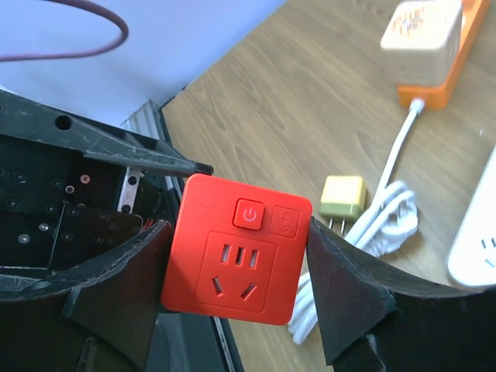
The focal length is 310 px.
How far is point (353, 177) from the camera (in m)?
0.322
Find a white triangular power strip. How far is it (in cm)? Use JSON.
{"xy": [473, 255], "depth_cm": 24.0}
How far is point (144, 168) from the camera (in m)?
0.160
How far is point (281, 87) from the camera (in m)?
0.468
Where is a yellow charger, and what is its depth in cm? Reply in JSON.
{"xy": [345, 191], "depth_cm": 32.0}
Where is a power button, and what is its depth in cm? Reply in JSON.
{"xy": [249, 216], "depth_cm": 13.8}
